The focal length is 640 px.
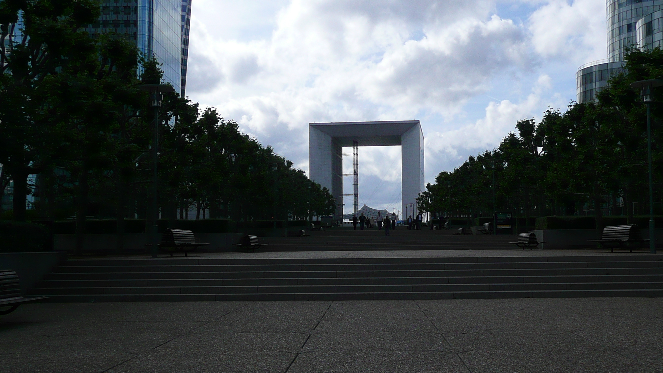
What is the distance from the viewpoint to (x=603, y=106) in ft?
96.8

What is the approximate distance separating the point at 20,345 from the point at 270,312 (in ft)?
14.8

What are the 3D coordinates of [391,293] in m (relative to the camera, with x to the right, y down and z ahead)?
(1.35, 2.40, 14.19)

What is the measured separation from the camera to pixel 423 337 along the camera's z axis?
28.1 feet

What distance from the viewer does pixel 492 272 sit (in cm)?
1586

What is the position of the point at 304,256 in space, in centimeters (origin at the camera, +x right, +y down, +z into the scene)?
(-88, 234, 2147)

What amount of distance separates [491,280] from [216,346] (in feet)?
29.2

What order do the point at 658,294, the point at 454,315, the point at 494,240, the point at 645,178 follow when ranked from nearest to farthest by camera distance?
the point at 454,315 → the point at 658,294 → the point at 645,178 → the point at 494,240

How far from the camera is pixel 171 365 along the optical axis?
272 inches

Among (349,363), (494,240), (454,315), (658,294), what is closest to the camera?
(349,363)

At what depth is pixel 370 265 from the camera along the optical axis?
652 inches

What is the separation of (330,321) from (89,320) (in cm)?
409

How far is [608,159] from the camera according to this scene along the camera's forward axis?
2760 centimetres

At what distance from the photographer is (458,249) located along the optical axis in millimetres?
27551

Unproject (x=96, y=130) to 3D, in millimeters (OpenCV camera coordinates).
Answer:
(-7792, -1843, 21811)

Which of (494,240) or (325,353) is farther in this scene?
(494,240)

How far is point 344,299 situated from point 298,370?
7669 millimetres

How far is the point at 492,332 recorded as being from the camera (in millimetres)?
8928

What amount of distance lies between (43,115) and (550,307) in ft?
52.4

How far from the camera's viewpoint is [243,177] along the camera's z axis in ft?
126

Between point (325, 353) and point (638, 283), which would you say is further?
point (638, 283)

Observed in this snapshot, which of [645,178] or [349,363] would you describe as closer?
[349,363]

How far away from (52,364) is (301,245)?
25.5m
